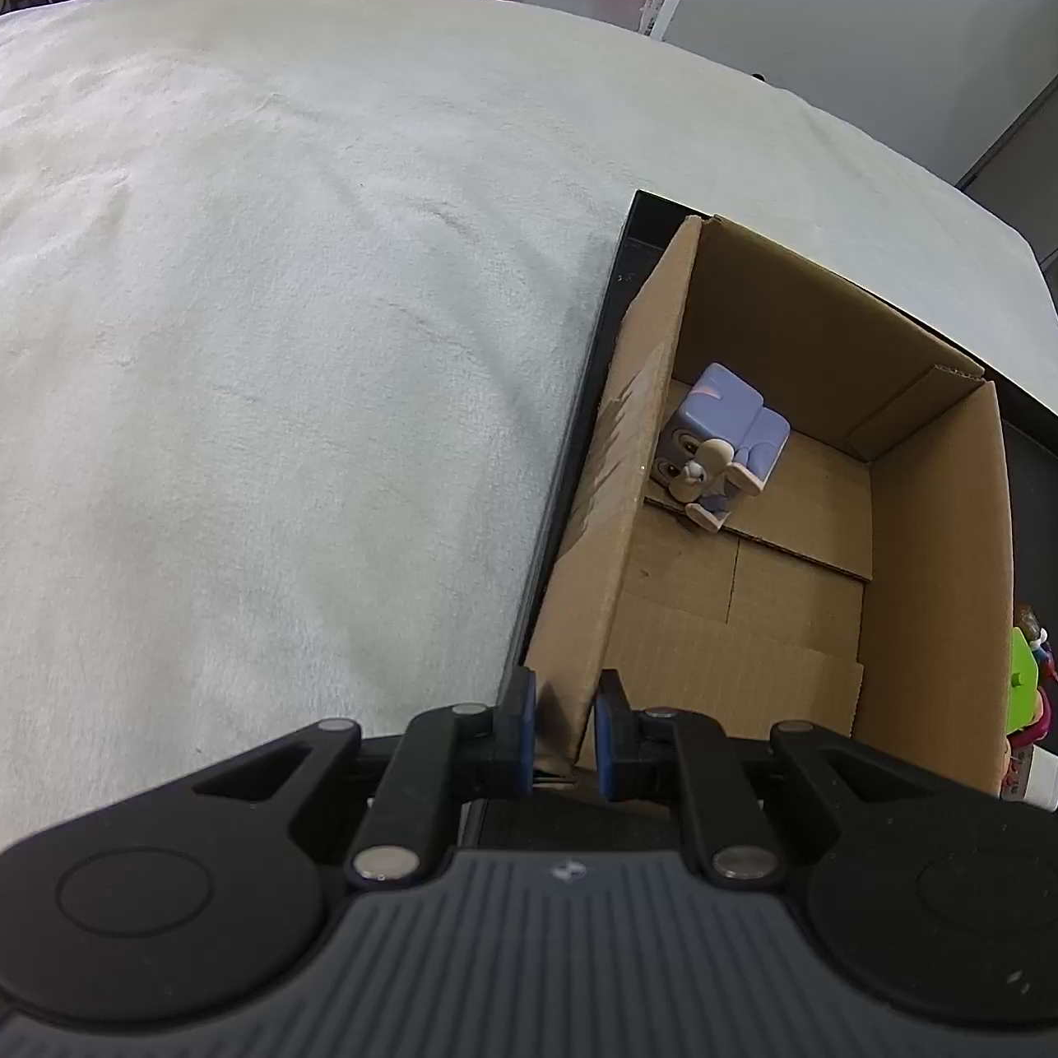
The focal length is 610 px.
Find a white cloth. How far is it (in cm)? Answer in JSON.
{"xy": [244, 359], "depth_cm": 23.8}
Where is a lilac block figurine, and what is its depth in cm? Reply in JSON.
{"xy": [726, 438], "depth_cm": 22.0}
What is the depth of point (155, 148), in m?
0.27
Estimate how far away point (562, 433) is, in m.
0.26
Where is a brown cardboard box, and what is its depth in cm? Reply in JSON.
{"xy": [935, 565], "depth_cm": 22.6}
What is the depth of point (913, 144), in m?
1.18
